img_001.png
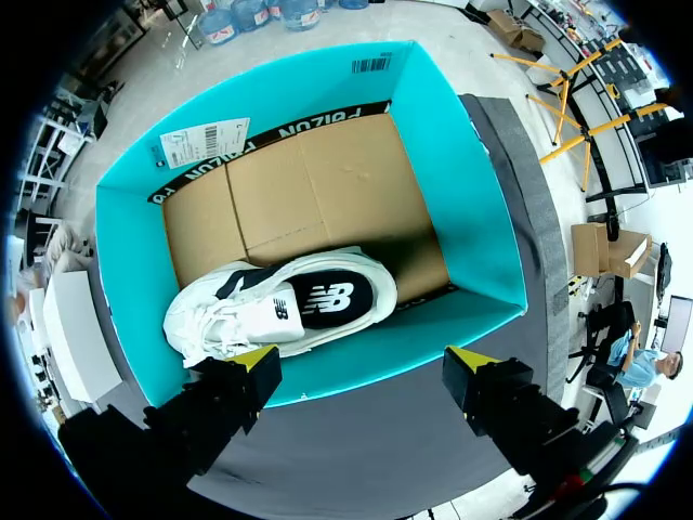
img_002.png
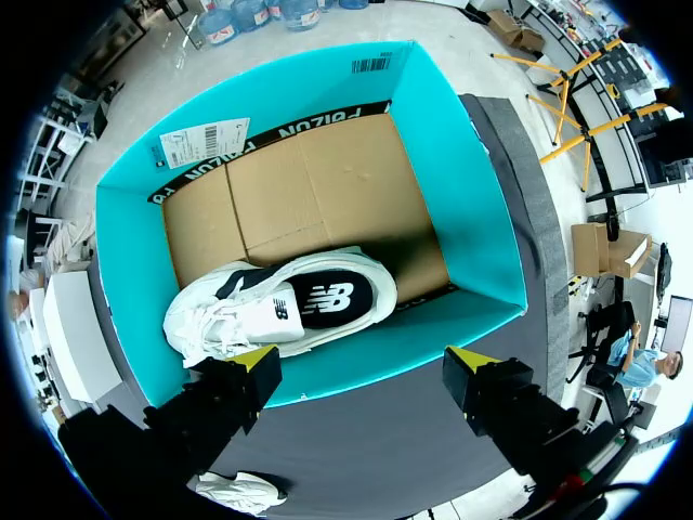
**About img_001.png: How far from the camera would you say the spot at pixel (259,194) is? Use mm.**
About 278 mm.

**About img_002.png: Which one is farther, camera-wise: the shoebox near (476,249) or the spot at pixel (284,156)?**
The spot at pixel (284,156).

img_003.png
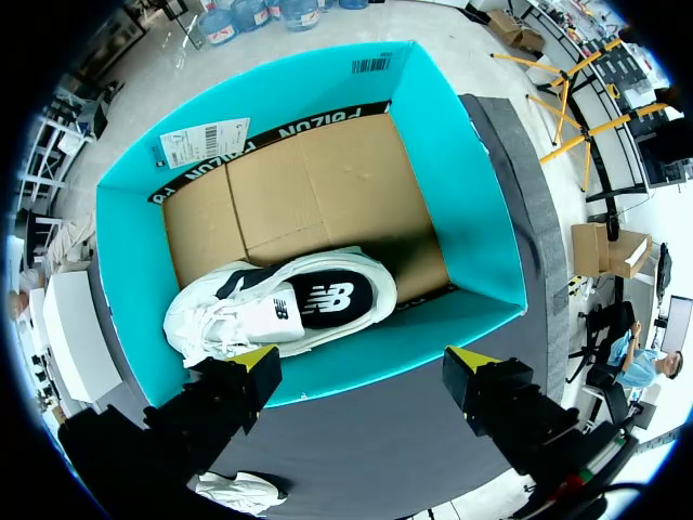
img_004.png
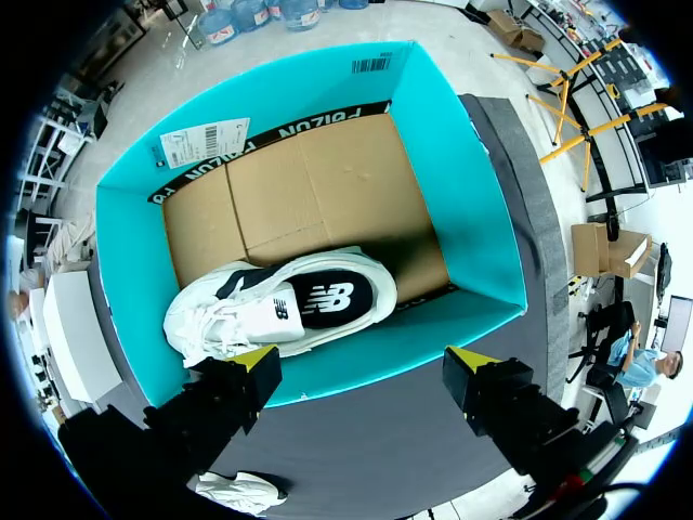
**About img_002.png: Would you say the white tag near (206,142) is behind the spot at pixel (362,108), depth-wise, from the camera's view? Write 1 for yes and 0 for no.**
0

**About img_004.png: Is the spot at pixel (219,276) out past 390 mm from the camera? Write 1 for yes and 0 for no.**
0

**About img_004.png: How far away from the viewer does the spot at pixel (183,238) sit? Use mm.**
About 268 mm.

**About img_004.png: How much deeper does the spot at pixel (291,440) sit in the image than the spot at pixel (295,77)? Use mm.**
About 146 mm.

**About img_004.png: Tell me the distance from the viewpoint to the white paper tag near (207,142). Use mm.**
About 195 mm.

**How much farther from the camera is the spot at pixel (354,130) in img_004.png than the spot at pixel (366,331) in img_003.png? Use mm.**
39 mm.

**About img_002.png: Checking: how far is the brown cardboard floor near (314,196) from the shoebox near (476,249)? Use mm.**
About 209 mm.

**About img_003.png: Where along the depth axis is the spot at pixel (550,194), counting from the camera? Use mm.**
About 327 mm.

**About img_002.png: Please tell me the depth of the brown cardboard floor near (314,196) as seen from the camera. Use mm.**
About 285 mm.

